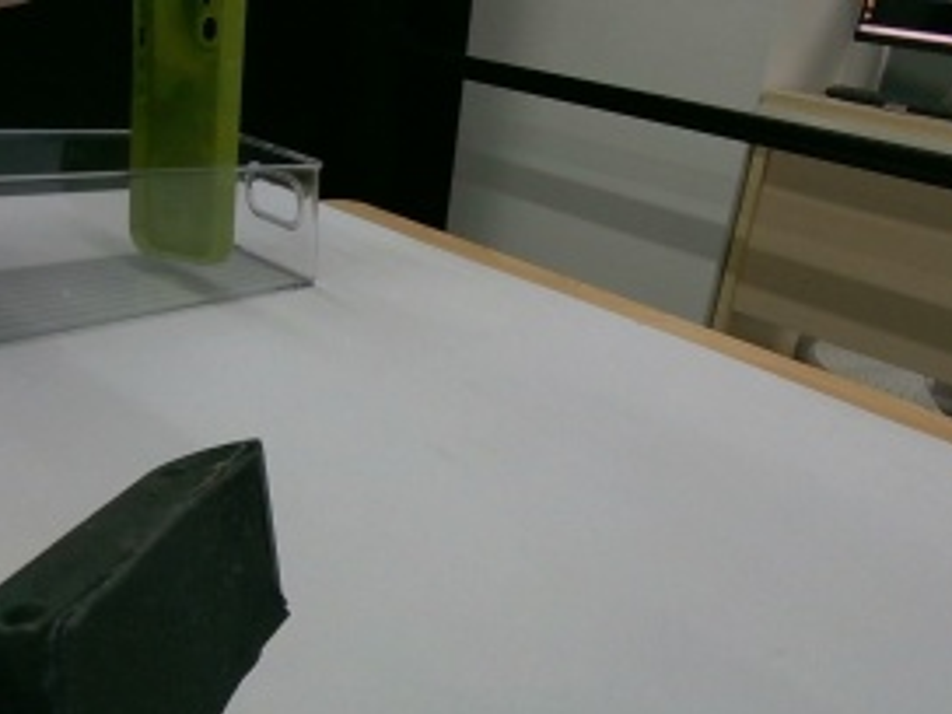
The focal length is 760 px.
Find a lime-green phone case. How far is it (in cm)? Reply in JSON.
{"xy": [187, 99], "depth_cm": 41.6}
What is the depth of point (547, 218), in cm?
173.2
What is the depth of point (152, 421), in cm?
30.3
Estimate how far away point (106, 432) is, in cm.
29.1
